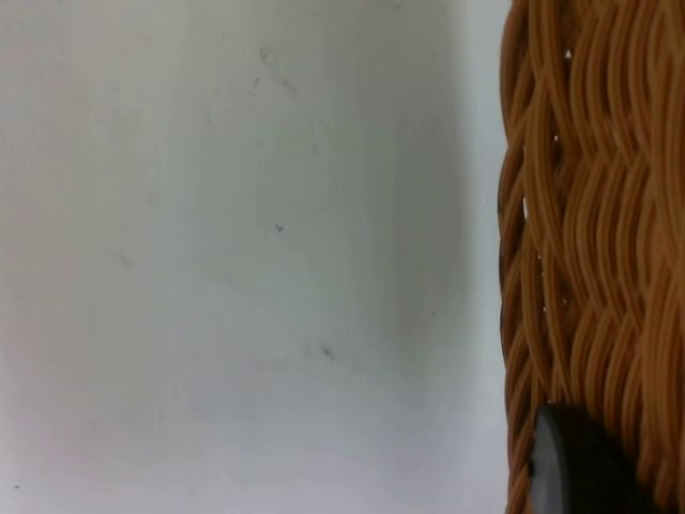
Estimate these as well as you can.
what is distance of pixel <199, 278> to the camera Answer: Roughly 26.4 centimetres.
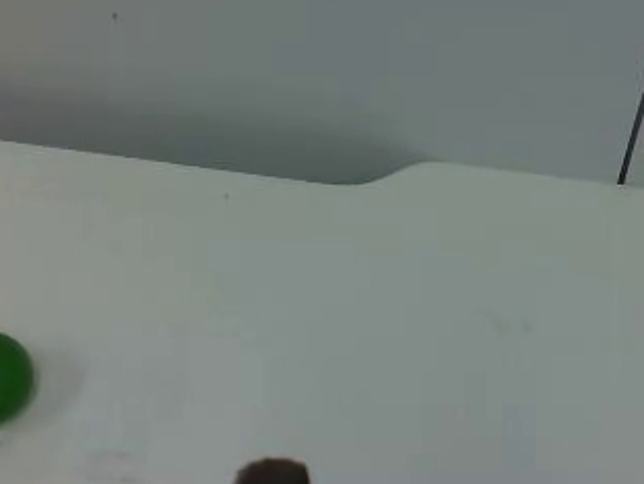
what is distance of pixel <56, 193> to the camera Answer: Roughly 71.1 centimetres.
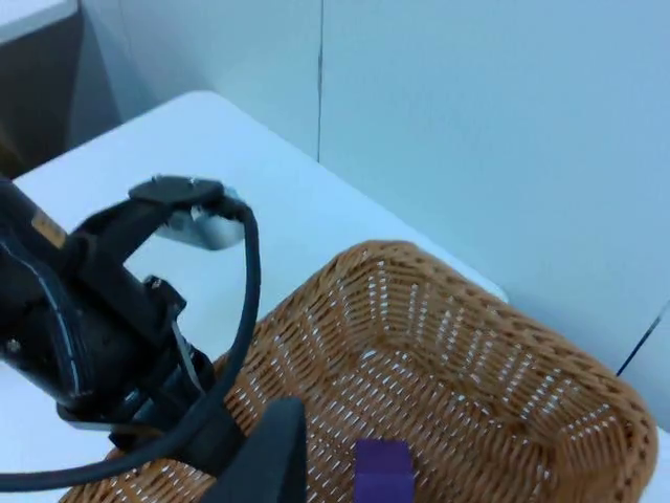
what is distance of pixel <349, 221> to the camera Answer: Roughly 72.2 centimetres.
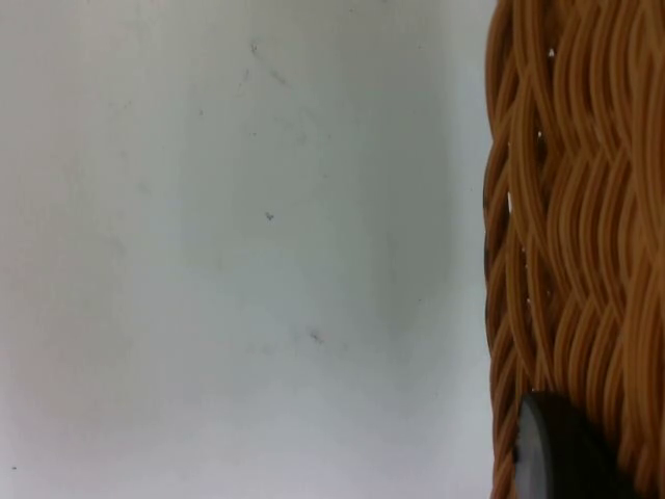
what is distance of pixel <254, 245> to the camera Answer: Roughly 27.8 centimetres.
